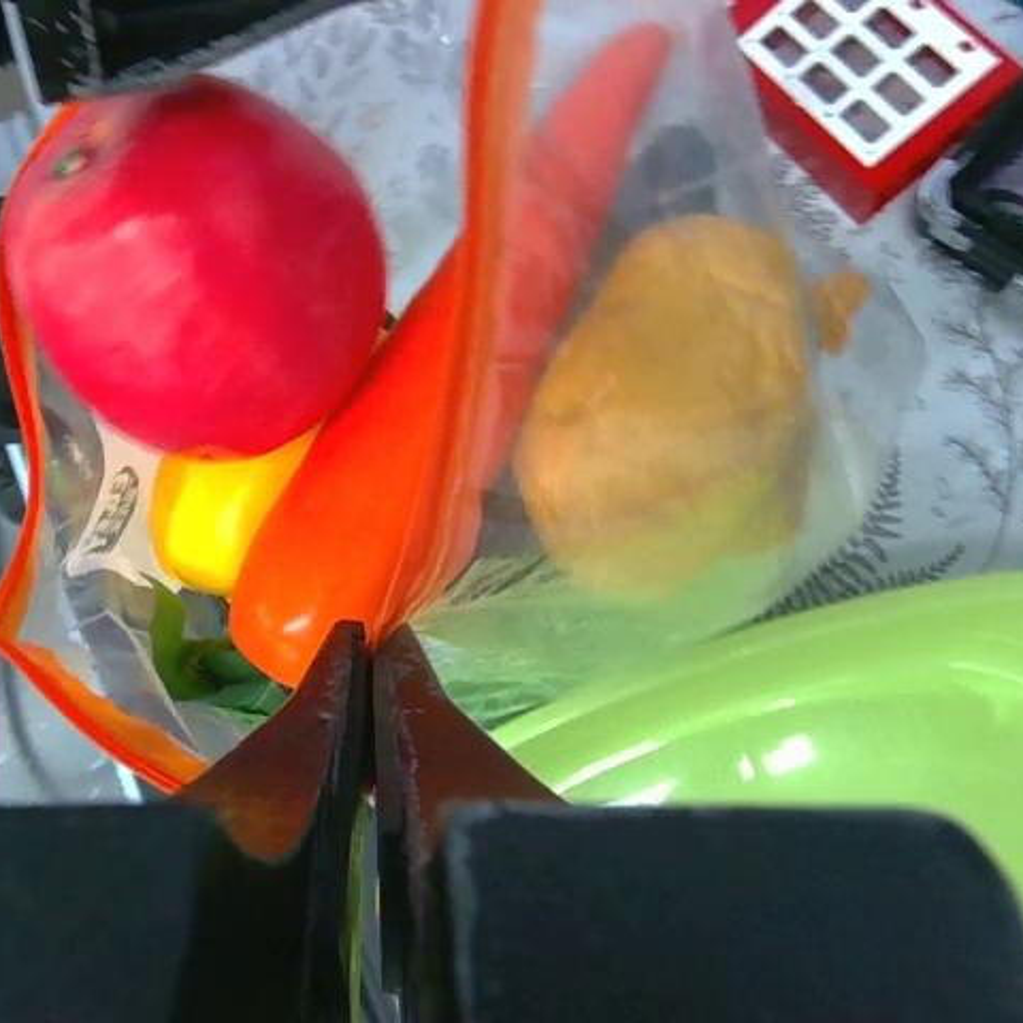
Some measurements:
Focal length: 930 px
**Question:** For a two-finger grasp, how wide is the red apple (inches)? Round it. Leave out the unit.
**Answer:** 3

